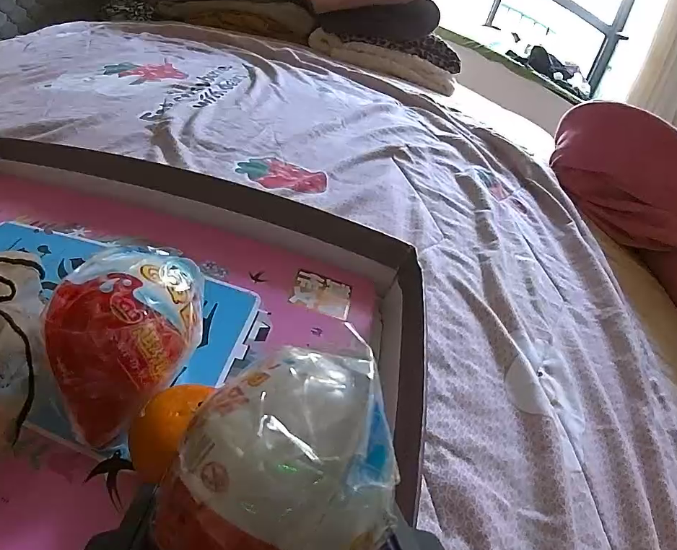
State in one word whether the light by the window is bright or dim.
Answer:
Bright
Are the camera and the spot at [84, 199] less than 0.3 m apart? Reply YES or NO.
Answer:
YES.
Say which is more distant from the camera: the plastic-wrapped red-and-white egg toy at [285, 473] or the spot at [322, 82].
Answer:
spot at [322, 82]
If you stretched a string from the plastic-wrapped red-and-white egg toy at [285, 473] straight to the spot at [322, 82], how long would it be in m? Roughly is fine. Leave out the unit.
Answer:
0.66
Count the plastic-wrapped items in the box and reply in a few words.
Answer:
Two wrapped items
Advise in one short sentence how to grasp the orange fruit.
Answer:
Grip it gently around its sides so that it isn't squashed.
